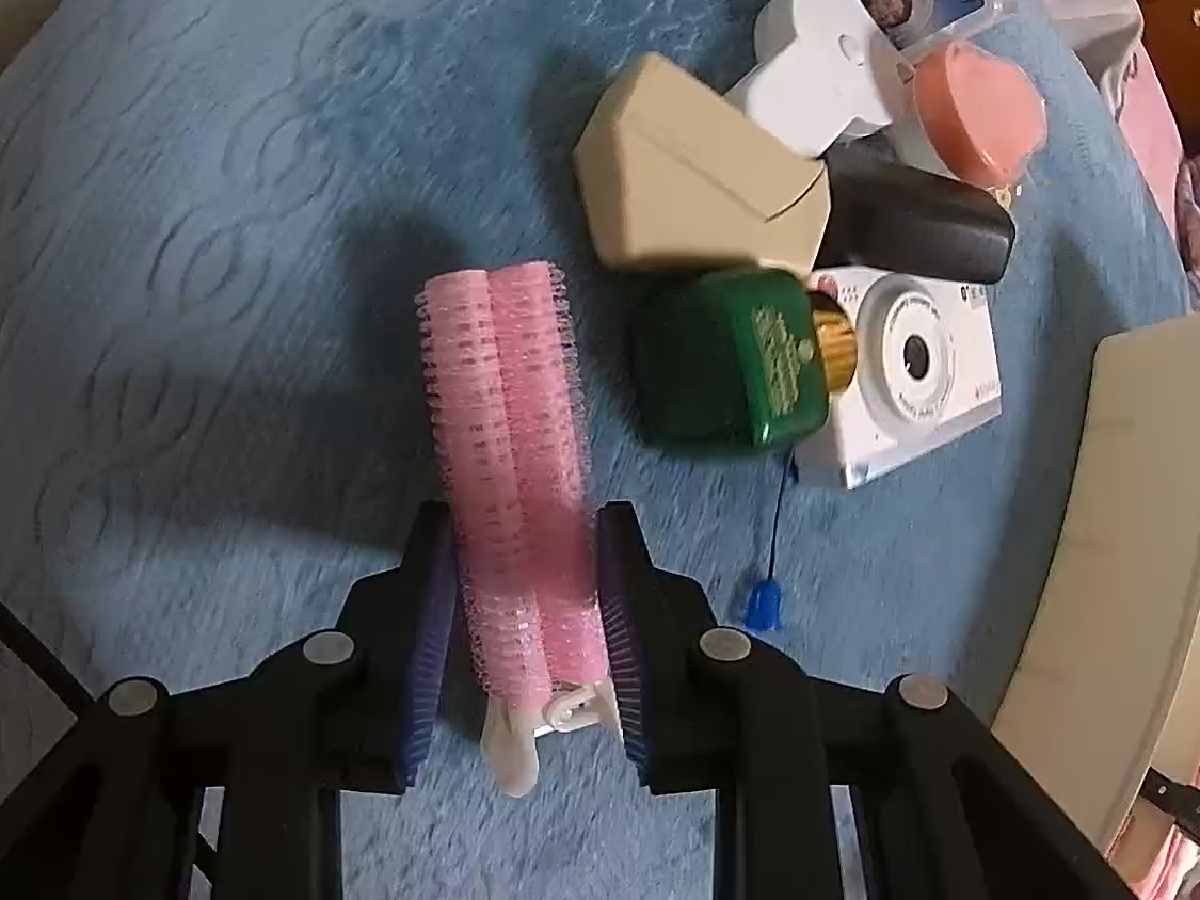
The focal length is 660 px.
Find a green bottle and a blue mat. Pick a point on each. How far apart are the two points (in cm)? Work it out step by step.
Green bottle: pixel (735, 373), depth ≈ 12.1 cm
Blue mat: pixel (148, 176), depth ≈ 11.7 cm
Offset in the image plane ≈ 12.6 cm
Depth offset = 12.1 − 11.7 = 0.4 cm
Distance = √(offset in the image plane² + depth offset²) = √(12.6² + 0.4²) = 12.6 cm
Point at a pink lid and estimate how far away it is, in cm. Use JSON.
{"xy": [977, 117], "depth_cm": 15.1}
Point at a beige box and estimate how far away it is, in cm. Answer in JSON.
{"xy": [687, 181], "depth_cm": 13.2}
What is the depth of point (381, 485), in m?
0.129
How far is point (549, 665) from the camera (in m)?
0.110
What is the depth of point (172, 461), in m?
0.115
